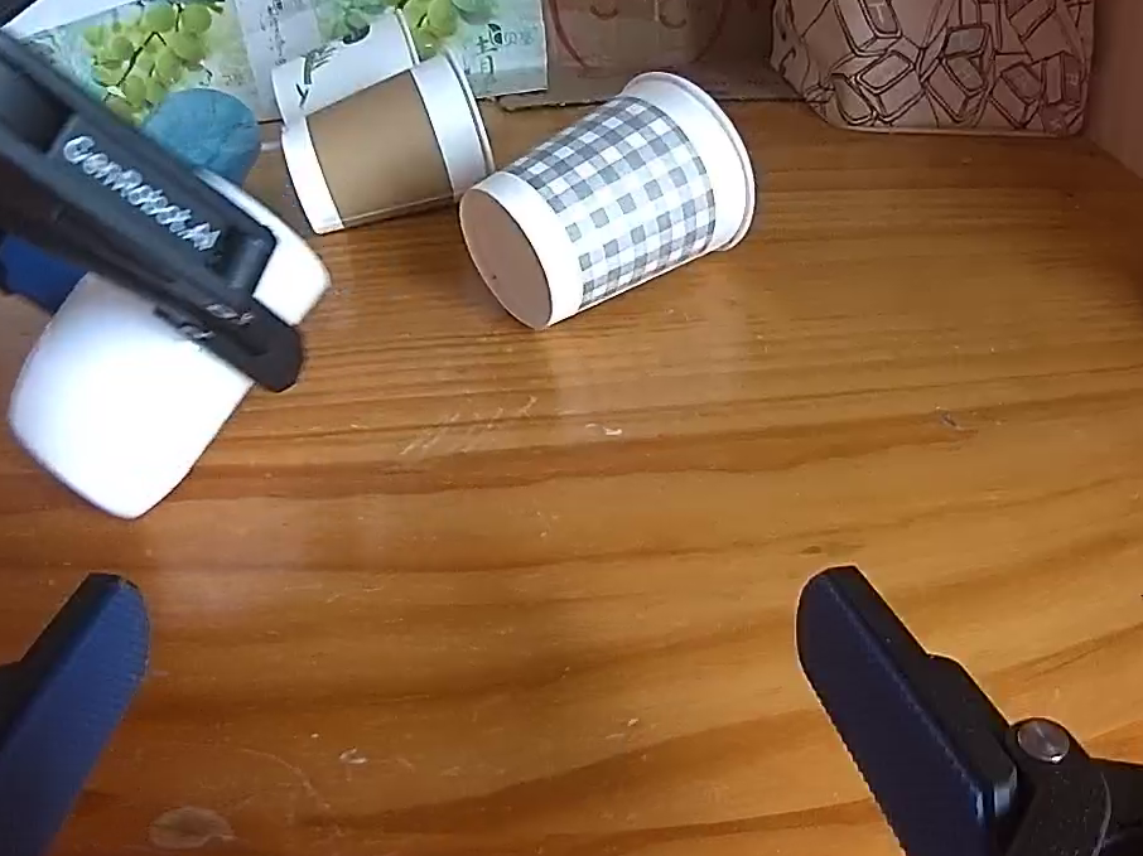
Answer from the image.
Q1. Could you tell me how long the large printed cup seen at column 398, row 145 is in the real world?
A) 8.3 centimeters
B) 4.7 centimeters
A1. A

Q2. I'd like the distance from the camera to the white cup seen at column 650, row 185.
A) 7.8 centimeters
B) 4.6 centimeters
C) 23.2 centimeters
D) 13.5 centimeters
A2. C

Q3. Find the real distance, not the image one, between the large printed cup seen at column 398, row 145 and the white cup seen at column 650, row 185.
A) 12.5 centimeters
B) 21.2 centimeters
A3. A

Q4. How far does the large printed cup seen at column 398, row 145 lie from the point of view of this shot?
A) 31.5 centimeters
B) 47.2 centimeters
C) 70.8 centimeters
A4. A

